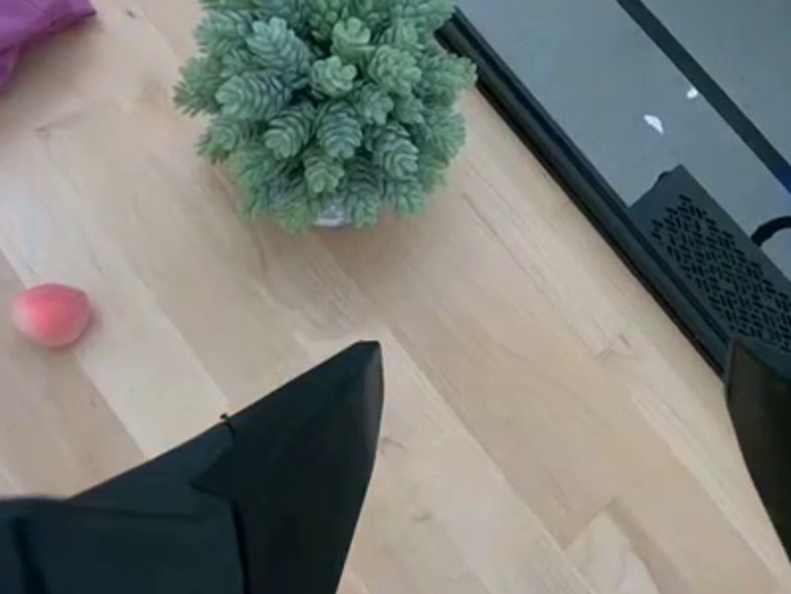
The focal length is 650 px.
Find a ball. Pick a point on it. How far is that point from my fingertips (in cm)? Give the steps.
Where the fingertips would meet: pixel (557, 368), depth ≈ 10.9 cm
Ball: pixel (50, 305), depth ≈ 32.6 cm
Forward = object depth − fingertip depth = 32.6 − 10.9 = 21.7 cm
Right of the fingertips ≈ -23.7 cm
Down from the fingertips ≈ 0.5 cm
Distance = √(forward² + right² + down²) = √(21.7² + (-23.7)² + 0.5²) = 32.1 cm
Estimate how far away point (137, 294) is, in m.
0.365
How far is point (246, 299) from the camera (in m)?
0.381
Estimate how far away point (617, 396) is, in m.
0.423
